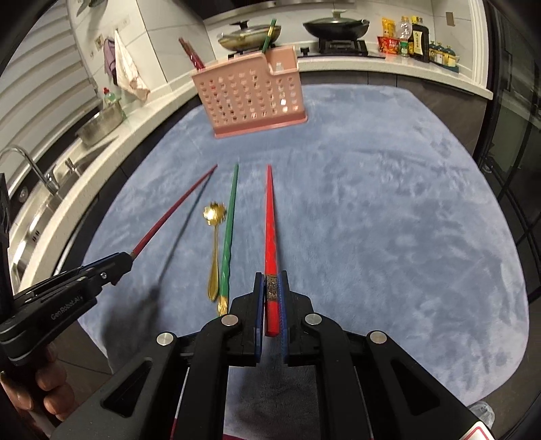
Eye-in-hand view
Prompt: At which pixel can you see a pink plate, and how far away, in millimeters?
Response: There isn't a pink plate in this view.

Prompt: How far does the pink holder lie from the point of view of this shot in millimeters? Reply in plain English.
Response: Roughly 313 millimeters.

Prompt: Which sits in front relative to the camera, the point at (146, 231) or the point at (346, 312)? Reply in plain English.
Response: It looks like the point at (346, 312) is nearer.

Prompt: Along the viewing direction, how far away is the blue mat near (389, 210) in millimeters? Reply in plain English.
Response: The depth is 202 millimeters.

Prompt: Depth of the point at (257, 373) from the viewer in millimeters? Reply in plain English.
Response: Close to 139 millimeters.

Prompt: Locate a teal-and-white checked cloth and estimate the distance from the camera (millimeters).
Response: There isn't a teal-and-white checked cloth in this view.

